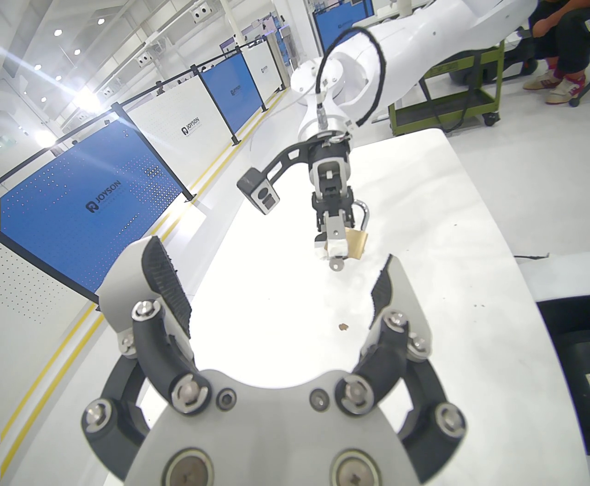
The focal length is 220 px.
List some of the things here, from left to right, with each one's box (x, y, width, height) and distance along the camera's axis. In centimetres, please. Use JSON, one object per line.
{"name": "blue partition panel", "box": [0, 121, 181, 172], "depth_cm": 167.8}
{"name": "white partition panel", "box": [129, 77, 102, 109], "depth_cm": 262.0}
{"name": "blue partition panel", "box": [202, 53, 60, 80], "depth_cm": 336.6}
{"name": "white partition panel", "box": [242, 41, 40, 61], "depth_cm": 389.9}
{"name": "blue partition panel", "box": [313, 0, 60, 51], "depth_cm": 432.2}
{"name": "green metal cart", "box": [389, 41, 115, 94], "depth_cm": 143.5}

